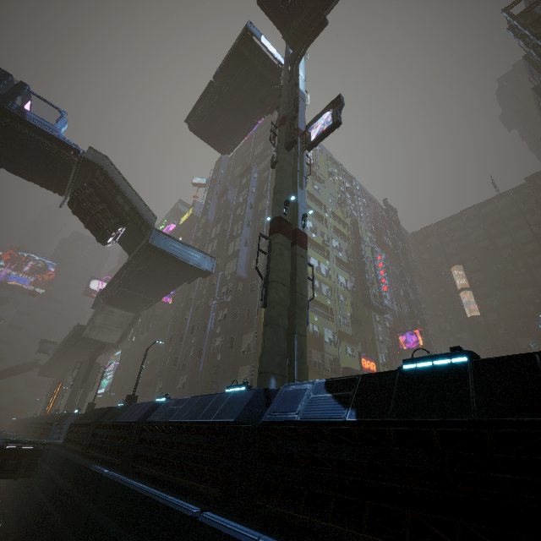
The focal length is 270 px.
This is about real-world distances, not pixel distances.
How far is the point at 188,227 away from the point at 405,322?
151 feet

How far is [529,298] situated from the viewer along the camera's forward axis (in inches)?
1911

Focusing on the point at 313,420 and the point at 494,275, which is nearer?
the point at 313,420

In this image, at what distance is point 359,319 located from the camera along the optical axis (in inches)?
1458

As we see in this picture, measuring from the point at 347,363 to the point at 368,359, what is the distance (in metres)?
2.62

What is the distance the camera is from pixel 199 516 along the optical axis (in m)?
4.81

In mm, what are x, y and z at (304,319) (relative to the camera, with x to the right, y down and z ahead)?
(1451, 2059, 11461)

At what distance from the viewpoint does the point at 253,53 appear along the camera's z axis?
2278 centimetres

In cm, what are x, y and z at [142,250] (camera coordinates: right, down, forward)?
(-1047, -162, 2211)

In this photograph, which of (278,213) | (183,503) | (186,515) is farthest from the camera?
(278,213)

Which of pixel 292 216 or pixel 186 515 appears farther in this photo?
pixel 292 216

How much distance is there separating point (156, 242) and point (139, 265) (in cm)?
544

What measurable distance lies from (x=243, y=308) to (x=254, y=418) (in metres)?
22.4

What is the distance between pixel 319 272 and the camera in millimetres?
33906

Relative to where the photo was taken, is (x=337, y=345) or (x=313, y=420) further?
(x=337, y=345)

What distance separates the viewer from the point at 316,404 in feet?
15.1

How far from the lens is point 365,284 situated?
3975 cm

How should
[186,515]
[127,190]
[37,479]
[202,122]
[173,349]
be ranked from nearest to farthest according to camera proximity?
1. [186,515]
2. [37,479]
3. [127,190]
4. [202,122]
5. [173,349]

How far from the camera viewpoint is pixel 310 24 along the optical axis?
21.0 metres

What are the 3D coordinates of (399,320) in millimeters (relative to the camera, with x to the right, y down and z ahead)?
(21996, 8582, 46156)

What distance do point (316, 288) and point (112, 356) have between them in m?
50.3

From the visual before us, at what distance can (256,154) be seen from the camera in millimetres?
44188

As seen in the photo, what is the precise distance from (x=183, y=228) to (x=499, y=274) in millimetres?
64061
